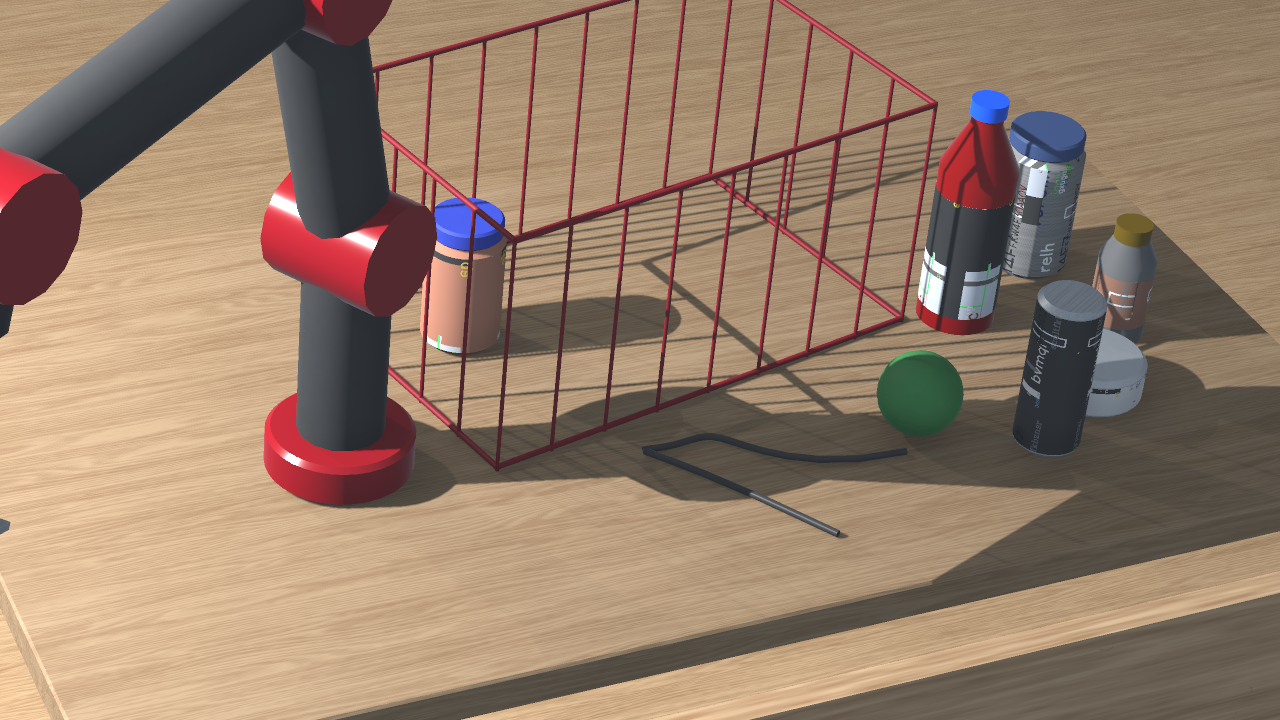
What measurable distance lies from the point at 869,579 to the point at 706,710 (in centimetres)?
41.3

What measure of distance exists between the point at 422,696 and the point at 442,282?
41.7 cm

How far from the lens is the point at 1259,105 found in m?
4.862

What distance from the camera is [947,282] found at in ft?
8.643

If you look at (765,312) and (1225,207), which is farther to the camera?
(1225,207)

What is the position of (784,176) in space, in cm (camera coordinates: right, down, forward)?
(10.9, -13.9, 248.3)

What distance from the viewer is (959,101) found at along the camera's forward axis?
4.792 meters

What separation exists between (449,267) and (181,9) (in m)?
0.505

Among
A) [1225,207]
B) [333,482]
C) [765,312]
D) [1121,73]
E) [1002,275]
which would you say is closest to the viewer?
[333,482]

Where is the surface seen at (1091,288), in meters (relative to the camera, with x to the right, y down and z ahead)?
(0.342, -0.054, 2.483)

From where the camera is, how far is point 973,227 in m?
2.601

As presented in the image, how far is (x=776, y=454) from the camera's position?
8.179ft

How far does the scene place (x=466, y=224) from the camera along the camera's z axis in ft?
8.267

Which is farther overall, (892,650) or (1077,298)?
(892,650)

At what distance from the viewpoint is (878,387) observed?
2520 millimetres

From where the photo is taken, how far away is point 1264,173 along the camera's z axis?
4697 millimetres

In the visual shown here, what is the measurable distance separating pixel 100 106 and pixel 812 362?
0.783 metres
